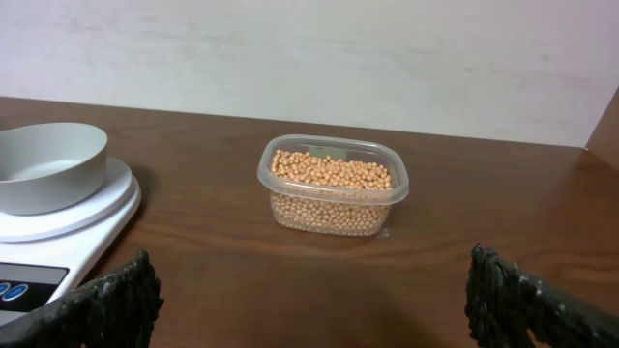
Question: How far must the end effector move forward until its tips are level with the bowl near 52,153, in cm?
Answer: About 24.7 centimeters

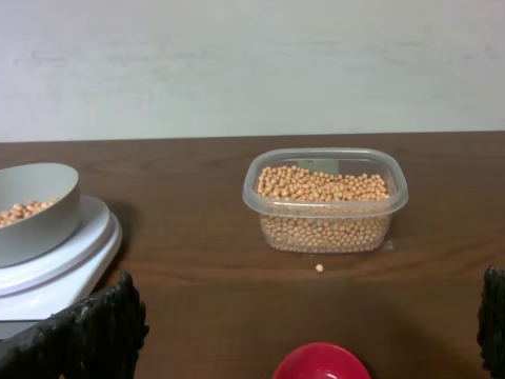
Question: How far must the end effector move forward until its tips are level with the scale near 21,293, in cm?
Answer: About 14.8 centimeters

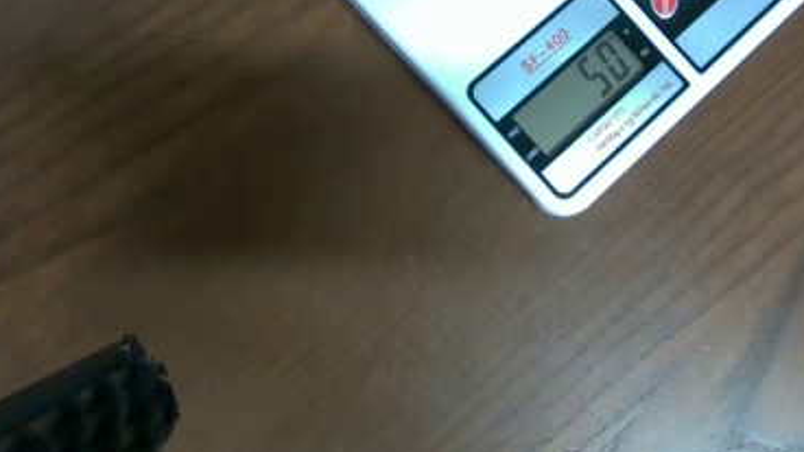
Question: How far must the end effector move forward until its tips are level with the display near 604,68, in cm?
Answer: About 18.3 centimeters

